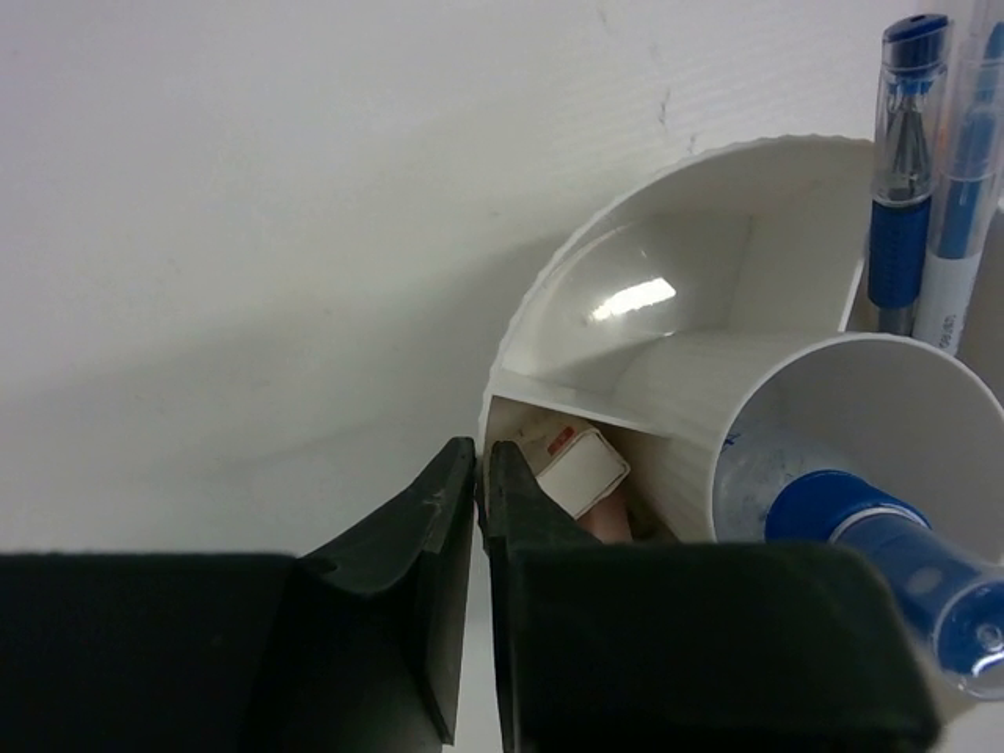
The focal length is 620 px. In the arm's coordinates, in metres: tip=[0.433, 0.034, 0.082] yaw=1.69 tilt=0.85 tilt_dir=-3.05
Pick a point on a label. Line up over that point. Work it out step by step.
Label: pixel (949, 278)
Where the gripper would land: (486, 421)
Offset right in the picture ≈ 0.100 m
Offset up in the picture ≈ 0.038 m
Picture right, in the arm's axes = (cos(yaw), sin(yaw)) = (cos(1.69), sin(1.69)) = (-0.119, 0.993)
Picture up, in the arm's axes = (-sin(yaw), cos(yaw)) = (-0.993, -0.119)
Move = offset right · picture right + offset up · picture up = 0.100 · (-0.119, 0.993) + 0.038 · (-0.993, -0.119) = (-0.050, 0.095) m
New position = tip + move = (0.433, 0.034) + (-0.050, 0.095) = (0.383, 0.129) m
Length of the move = √((-0.050)² + 0.095²) = 0.107 m
Lined up before moving (within 0.02 m)? 0.107 ≥ 0.02, so no
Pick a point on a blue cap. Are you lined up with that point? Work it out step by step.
Blue cap: pixel (810, 509)
Where the gripper would land: (486, 421)
Offset right in the picture ≈ 0.066 m
Offset up in the picture ≈ -0.008 m
Picture right, in the arm's axes = (cos(yaw), sin(yaw)) = (cos(1.69), sin(1.69)) = (-0.119, 0.993)
Picture up, in the arm's axes = (-sin(yaw), cos(yaw)) = (-0.993, -0.119)
Move = offset right · picture right + offset up · picture up = 0.066 · (-0.119, 0.993) + (-0.008) · (-0.993, -0.119) = (0.000, 0.066) m
New position = tip + move = (0.433, 0.034) + (0.000, 0.066) = (0.433, 0.100) m
Length of the move = √(0.000² + 0.066²) = 0.066 m
Lined up (within 0.02 m)? 0.066 ≥ 0.02, so no
